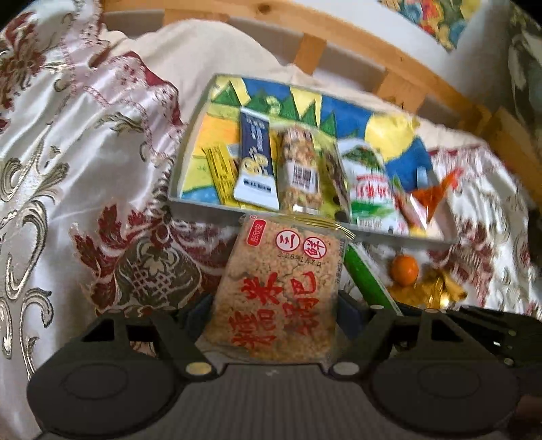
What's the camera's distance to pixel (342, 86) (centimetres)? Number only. 45.0
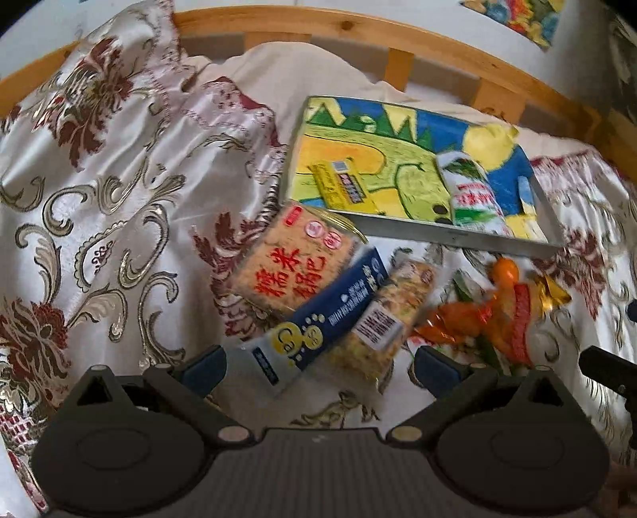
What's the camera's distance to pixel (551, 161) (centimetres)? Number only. 38.7
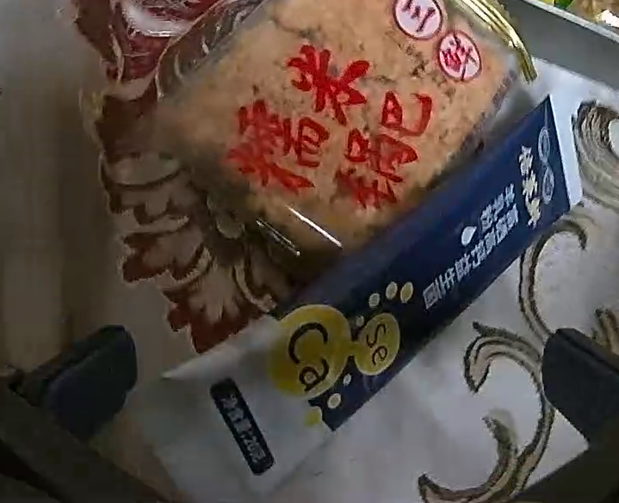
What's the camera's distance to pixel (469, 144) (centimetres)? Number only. 18.8
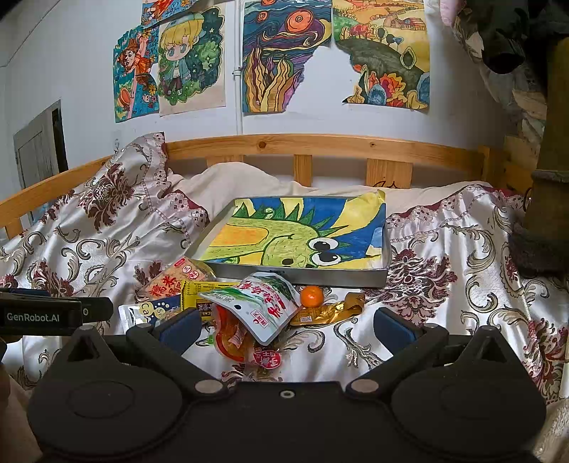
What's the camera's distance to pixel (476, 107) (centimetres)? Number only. 52.0
